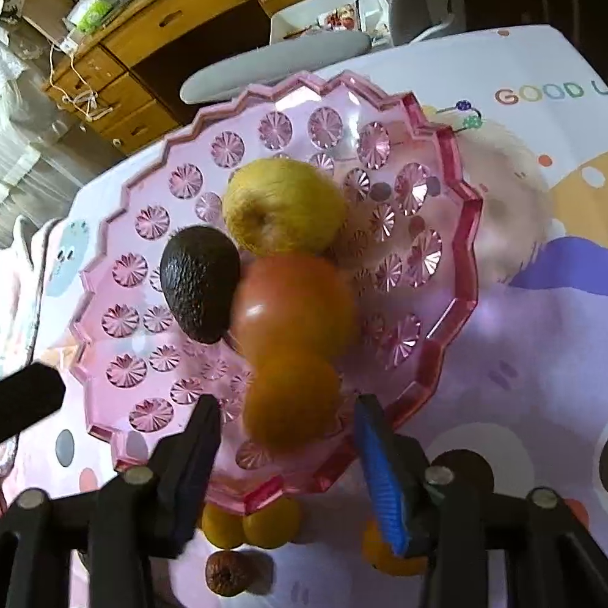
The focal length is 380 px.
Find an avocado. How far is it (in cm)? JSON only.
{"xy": [198, 264], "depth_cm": 23.2}
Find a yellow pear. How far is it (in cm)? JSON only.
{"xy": [280, 204], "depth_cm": 20.6}
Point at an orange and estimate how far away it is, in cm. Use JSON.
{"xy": [293, 391], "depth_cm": 15.2}
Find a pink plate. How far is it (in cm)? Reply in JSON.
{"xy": [402, 248], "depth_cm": 19.4}
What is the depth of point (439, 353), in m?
0.13
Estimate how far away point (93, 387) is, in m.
0.22
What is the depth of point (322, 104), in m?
0.23
